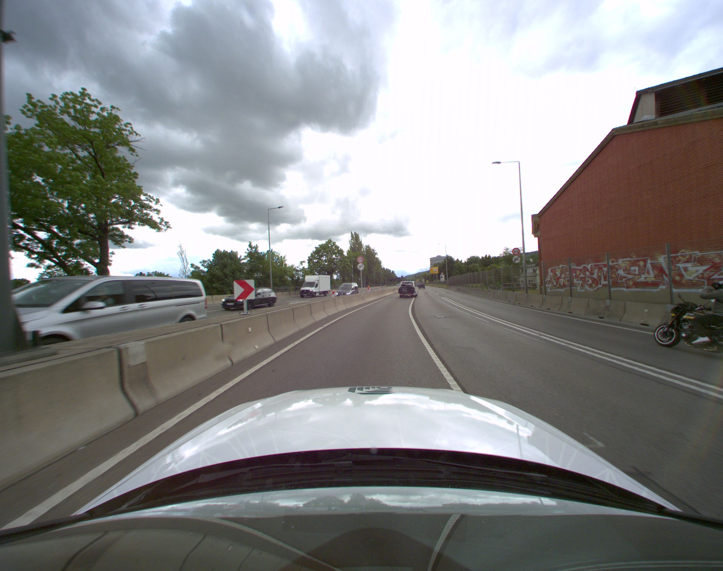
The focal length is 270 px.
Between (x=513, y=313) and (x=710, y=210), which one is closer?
(x=710, y=210)

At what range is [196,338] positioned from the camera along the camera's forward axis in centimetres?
449

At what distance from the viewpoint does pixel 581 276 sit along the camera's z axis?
1600 cm

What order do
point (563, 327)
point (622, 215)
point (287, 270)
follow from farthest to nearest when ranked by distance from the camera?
point (287, 270) > point (622, 215) > point (563, 327)

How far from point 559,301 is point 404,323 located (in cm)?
1043

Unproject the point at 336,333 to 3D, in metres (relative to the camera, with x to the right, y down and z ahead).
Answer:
(-0.96, 1.55, 8.66)

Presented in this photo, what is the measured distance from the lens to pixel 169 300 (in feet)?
24.6

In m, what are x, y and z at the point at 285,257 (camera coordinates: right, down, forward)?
(-13.29, -4.24, 44.44)

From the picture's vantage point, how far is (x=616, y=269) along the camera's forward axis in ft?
44.7

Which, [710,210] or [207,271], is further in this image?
[207,271]

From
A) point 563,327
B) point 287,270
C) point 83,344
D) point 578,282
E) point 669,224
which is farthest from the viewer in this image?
point 287,270

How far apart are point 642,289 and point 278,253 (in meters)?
41.5

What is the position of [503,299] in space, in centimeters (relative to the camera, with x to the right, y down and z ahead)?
(1196, 139, 2372)

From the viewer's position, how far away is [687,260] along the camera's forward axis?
34.5 feet

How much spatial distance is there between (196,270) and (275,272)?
9522 mm

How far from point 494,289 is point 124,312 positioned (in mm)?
27354

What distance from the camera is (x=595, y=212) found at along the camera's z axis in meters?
14.7

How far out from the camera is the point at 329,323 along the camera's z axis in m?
10.9

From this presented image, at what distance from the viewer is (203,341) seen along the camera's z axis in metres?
4.62

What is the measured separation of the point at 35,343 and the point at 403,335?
7.14 metres

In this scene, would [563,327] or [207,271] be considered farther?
[207,271]

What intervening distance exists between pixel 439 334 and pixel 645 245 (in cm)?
1149

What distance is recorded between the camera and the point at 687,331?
627 cm
